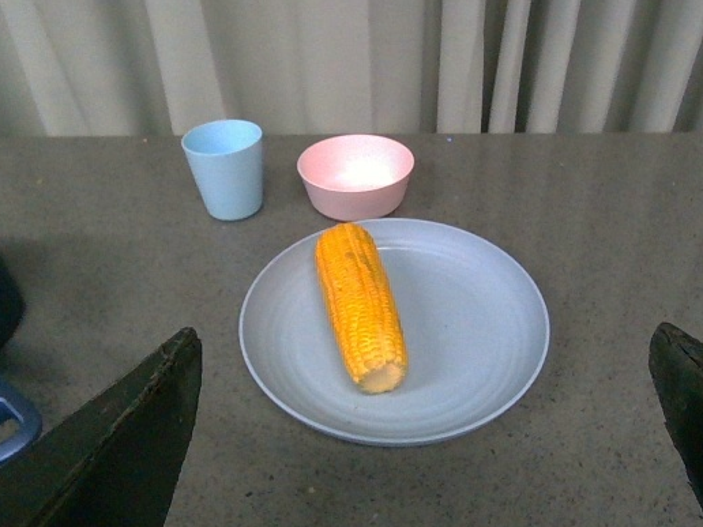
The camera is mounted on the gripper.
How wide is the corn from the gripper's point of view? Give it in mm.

45 mm wide.

